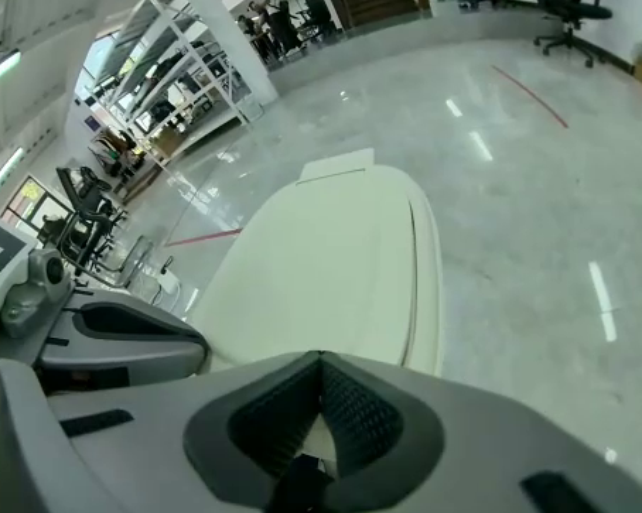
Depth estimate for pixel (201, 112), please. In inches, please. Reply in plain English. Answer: Measured from the camera, pixel (201, 112) is 103.5 inches away.
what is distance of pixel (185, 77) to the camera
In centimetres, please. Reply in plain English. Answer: The depth of pixel (185, 77) is 299.3 centimetres.
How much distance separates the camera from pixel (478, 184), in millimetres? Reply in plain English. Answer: In this image, the depth of pixel (478, 184) is roughly 569 millimetres.
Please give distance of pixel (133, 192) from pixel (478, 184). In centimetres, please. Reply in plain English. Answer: Taking depth into account, pixel (133, 192) and pixel (478, 184) are 543.1 centimetres apart.
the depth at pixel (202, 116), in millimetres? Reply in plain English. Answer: Relative to the camera, pixel (202, 116) sits at a depth of 2693 millimetres.
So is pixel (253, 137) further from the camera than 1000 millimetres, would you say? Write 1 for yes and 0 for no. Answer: 1
